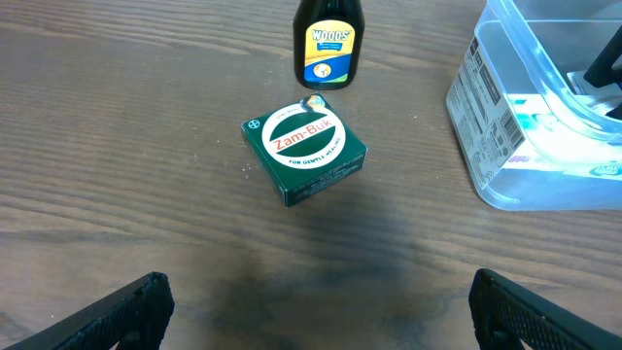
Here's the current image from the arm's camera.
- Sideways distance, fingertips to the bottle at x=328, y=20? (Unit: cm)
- Right 1.1 cm.
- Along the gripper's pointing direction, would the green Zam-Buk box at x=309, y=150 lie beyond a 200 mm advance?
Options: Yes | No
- No
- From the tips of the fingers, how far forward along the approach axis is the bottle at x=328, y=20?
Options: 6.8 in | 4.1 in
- 6.8 in
